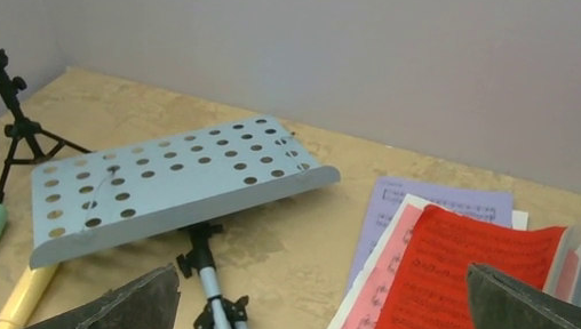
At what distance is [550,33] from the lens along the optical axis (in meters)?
0.61

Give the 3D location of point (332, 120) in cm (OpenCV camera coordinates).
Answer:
(7.5, -7.7, 86.8)

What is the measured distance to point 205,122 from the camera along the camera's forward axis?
0.92 m

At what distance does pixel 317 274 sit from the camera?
0.67 m

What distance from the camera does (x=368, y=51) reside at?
0.75m

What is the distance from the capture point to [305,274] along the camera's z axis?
0.67 metres

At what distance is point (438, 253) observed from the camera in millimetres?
669

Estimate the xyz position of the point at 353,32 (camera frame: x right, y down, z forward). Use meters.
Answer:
(0.097, -0.200, 0.741)

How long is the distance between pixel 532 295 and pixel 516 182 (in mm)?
726

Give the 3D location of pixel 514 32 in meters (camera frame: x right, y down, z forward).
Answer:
(0.298, -0.176, 0.633)

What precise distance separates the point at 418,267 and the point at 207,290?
10.80 inches

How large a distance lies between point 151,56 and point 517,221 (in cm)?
71.4

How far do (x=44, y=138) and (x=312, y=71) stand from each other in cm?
48.2

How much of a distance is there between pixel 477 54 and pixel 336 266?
13.96 inches

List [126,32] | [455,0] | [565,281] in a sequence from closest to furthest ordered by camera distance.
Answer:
[565,281] < [455,0] < [126,32]

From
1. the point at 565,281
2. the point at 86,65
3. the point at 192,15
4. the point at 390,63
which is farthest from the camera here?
the point at 86,65

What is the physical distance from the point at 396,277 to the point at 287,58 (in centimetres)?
39.8

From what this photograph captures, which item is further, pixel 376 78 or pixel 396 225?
pixel 376 78

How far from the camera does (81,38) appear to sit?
102.6 cm

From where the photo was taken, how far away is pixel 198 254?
66.5 cm

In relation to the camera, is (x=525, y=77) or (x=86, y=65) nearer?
(x=525, y=77)

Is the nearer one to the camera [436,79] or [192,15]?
[436,79]

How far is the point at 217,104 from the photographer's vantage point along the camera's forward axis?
95.8 cm
